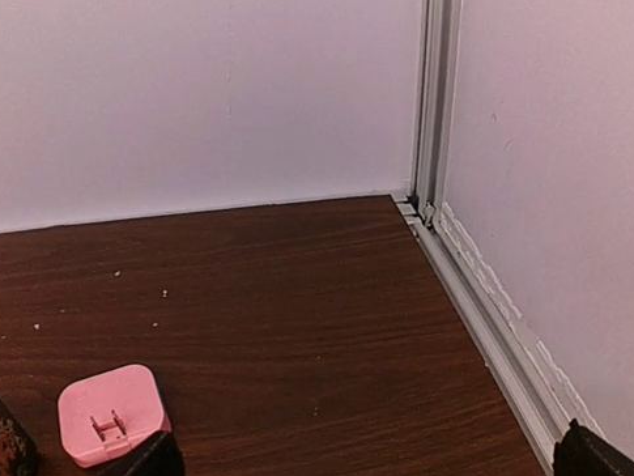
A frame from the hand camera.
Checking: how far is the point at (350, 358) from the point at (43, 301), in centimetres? ~26.3 centimetres
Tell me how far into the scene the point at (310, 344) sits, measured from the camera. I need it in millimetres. ~292 millimetres
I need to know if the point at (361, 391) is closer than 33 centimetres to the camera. Yes
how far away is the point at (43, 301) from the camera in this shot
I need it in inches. ~13.0 inches
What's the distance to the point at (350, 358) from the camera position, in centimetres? ~27.9 centimetres
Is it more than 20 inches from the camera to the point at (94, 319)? No
